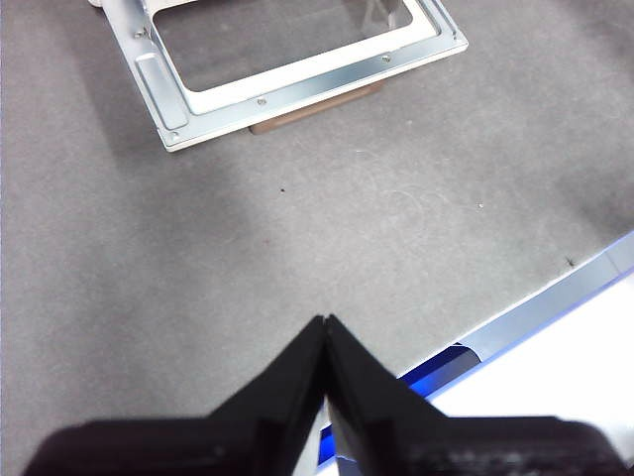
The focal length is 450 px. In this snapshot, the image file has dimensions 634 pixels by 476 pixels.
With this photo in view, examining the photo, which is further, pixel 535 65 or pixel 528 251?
pixel 535 65

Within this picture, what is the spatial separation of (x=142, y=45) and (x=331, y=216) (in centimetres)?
20.7

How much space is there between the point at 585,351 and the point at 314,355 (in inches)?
15.02

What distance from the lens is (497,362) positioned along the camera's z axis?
0.382m

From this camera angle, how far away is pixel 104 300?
342mm

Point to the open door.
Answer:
[296,59]

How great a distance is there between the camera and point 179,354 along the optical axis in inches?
13.33

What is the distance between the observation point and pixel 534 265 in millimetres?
406

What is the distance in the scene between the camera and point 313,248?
0.379 m

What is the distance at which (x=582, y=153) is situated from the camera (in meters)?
0.451

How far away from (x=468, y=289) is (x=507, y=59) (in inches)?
9.98

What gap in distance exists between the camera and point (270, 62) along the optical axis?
425 mm

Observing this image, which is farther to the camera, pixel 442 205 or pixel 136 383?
pixel 442 205

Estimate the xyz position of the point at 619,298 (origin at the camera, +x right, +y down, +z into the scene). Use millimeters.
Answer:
(270, 55, 413)

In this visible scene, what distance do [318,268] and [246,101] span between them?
0.484ft

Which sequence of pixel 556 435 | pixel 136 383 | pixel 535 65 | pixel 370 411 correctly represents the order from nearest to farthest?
1. pixel 556 435
2. pixel 370 411
3. pixel 136 383
4. pixel 535 65

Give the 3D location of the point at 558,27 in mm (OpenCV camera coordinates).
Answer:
(255, -231, 494)

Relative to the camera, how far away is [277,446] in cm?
6.8
